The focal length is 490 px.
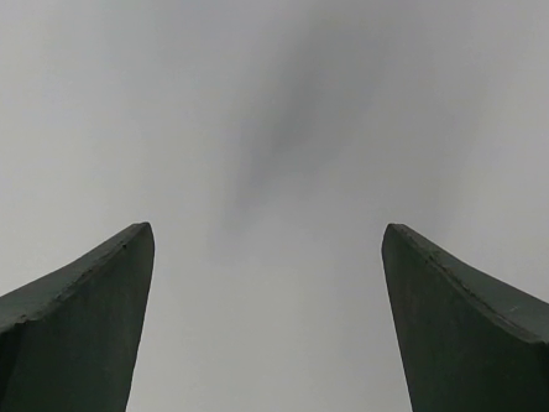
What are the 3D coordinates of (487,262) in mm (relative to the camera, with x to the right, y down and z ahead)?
(127, 34, 289)

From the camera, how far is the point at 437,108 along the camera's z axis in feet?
0.911

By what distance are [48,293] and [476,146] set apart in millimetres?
253

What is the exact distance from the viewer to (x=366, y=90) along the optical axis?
27.8cm

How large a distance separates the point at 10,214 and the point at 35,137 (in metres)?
0.051

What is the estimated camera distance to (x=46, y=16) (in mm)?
278

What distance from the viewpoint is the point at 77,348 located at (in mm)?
90

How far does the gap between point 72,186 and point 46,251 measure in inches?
1.80

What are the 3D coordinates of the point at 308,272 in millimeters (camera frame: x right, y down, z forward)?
(21, 41, 294)

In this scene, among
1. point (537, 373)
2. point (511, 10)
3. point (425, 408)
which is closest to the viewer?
point (537, 373)

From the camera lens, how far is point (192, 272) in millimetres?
296

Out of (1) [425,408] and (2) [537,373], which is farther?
(1) [425,408]

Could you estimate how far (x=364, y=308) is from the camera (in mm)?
295

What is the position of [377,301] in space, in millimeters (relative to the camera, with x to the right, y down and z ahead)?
(63, 58, 295)

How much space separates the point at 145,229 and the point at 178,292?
0.166 metres

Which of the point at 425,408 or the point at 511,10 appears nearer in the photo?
the point at 425,408

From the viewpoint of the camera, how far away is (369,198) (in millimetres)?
286

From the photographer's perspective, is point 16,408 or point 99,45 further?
point 99,45

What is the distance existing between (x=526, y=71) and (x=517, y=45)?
15 millimetres

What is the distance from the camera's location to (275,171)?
28.6 centimetres

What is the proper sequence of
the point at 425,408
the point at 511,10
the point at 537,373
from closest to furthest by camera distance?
1. the point at 537,373
2. the point at 425,408
3. the point at 511,10

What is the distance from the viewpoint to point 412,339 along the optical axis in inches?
4.98

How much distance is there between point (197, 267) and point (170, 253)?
0.062 ft
